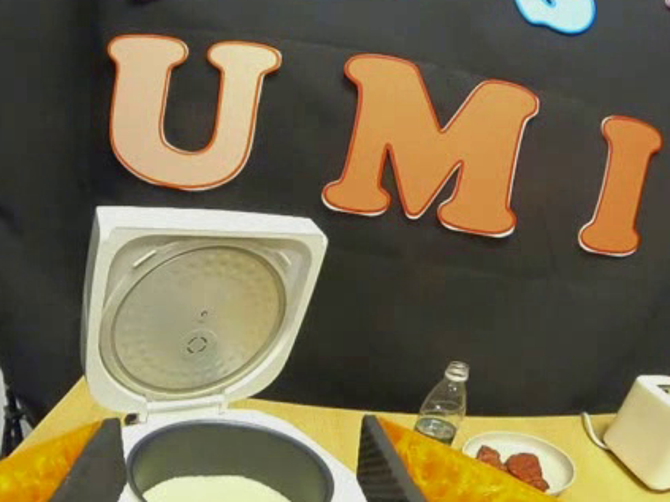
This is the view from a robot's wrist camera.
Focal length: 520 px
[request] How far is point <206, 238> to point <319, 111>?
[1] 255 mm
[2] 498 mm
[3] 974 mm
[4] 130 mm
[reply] [2] 498 mm
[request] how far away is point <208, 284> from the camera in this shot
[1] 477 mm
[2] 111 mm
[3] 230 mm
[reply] [1] 477 mm
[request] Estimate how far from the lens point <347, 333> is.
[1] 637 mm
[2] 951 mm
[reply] [2] 951 mm
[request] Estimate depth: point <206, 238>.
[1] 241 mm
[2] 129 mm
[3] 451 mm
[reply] [3] 451 mm
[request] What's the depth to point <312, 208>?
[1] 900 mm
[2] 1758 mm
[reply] [1] 900 mm
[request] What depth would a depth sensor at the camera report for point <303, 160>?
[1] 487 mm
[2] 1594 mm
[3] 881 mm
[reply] [3] 881 mm
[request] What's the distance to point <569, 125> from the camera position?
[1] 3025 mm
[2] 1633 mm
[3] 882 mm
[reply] [3] 882 mm
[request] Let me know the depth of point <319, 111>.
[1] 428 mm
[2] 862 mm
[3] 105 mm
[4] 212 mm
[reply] [2] 862 mm
